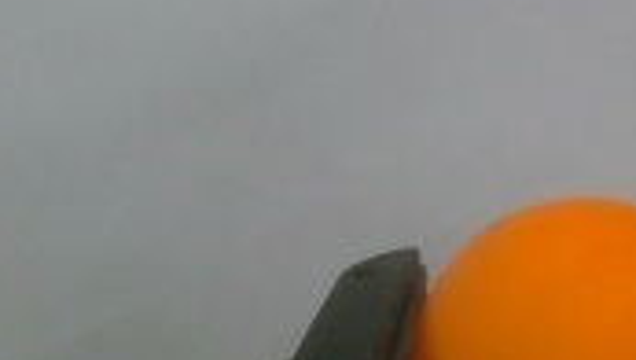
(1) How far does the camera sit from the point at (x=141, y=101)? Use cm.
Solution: around 21.7 centimeters
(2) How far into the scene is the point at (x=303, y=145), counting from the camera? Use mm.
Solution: around 209 millimeters
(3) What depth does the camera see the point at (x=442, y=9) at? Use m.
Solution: around 0.235 meters
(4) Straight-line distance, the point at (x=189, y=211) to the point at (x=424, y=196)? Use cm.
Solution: around 5.6 centimeters
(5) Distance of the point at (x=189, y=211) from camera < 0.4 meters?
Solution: yes
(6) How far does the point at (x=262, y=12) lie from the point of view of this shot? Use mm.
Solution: around 234 millimeters
